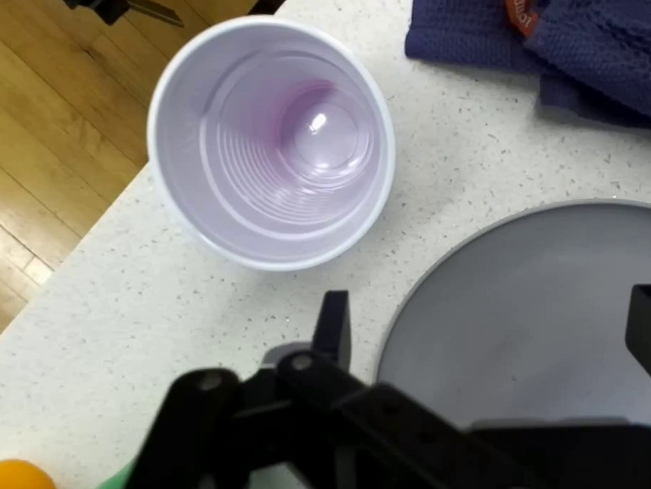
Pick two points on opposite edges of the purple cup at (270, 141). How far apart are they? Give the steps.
Actual size ≈ 9.1 cm
Opposite edges: (192, 40), (352, 245)
Apparent size = √((352 − 192)² + (245 − 40)²) = 260 px
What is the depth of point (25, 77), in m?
1.159
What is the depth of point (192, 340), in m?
0.343
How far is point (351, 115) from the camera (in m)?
0.300
